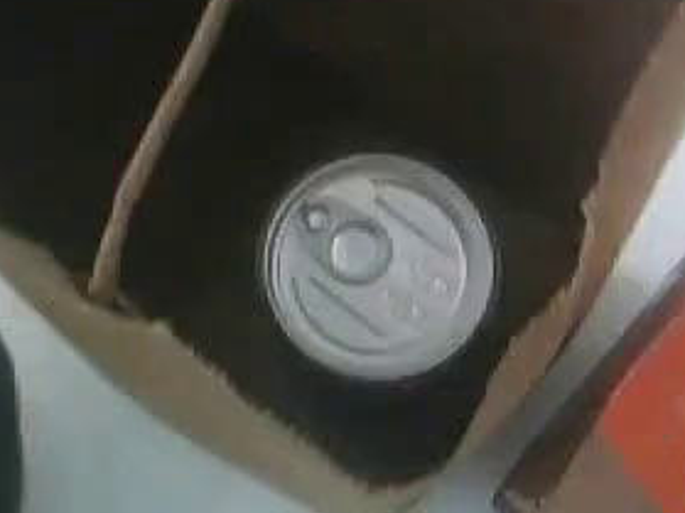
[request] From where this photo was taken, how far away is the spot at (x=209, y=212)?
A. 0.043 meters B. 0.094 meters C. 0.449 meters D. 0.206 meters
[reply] C
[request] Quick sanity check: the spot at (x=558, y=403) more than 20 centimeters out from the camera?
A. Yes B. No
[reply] A
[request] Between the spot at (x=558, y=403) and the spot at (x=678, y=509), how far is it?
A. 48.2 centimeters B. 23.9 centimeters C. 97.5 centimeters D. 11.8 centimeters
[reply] D
